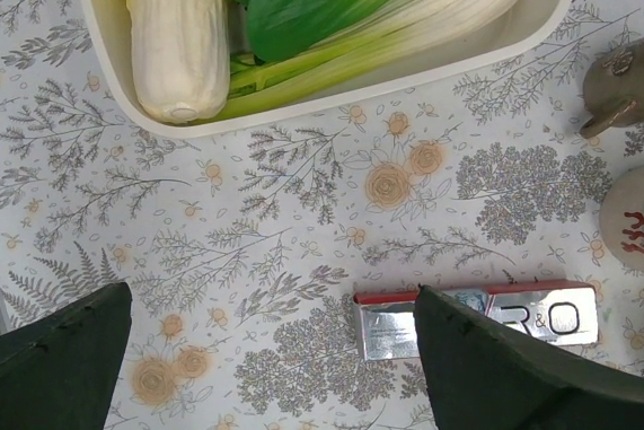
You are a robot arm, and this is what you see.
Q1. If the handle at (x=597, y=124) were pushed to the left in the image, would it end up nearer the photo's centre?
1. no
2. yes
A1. 2.

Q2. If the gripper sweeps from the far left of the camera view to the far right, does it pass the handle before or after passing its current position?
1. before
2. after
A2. 2.

